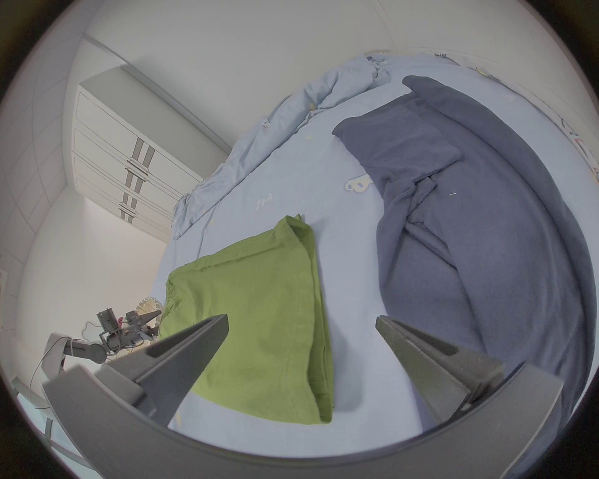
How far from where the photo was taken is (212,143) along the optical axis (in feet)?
4.299

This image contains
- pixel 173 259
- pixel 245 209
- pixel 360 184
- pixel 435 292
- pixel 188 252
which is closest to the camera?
pixel 435 292

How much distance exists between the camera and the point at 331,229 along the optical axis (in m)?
0.214

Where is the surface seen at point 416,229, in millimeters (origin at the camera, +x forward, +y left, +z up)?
(136, -115, 11)

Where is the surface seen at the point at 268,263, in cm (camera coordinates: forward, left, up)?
(24.5, 4.7, -3.5)

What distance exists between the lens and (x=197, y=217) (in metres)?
0.711

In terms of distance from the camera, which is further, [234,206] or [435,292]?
[234,206]

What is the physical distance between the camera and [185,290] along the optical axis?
13.10 inches

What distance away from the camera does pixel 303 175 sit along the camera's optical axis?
318 millimetres

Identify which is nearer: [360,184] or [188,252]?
[360,184]

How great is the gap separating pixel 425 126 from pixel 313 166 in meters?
0.213

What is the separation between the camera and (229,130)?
4.160ft

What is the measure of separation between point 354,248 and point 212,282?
0.930 ft

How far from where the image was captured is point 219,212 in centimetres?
54.2

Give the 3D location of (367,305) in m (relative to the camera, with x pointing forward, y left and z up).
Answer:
(0.144, -0.067, -0.064)

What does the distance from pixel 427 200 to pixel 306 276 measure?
0.162 m

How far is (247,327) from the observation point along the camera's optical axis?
0.653 ft

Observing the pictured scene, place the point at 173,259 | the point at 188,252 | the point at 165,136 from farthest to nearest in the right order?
the point at 165,136, the point at 173,259, the point at 188,252

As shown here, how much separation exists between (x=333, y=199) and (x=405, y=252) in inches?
5.24

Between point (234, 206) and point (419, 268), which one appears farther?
point (234, 206)

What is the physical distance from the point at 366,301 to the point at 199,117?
1.809 m

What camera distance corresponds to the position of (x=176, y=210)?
1.004 metres

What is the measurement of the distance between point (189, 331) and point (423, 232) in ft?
0.631
